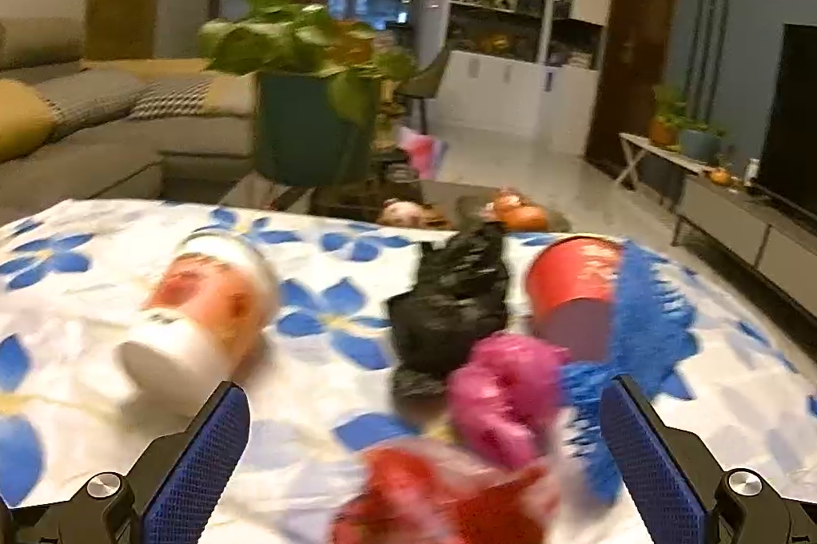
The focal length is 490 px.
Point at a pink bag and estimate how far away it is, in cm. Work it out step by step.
Position in the image: (508, 392)
Edges: (448, 383), (558, 414)
Size in pixels = √((558 − 448)² + (414 − 383)²) = 114 px
True size ≈ 5.5 cm
Depth = focal length × true size / size in pixels = 490 × 5.5 / 114 = 23.6 cm
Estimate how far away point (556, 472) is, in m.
0.222
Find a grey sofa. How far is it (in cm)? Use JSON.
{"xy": [78, 177], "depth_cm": 101.5}
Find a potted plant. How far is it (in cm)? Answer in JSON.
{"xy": [312, 109], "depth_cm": 56.5}
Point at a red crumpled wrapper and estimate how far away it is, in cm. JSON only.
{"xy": [456, 540], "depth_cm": 12.9}
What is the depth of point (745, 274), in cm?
195.8
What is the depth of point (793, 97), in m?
1.602
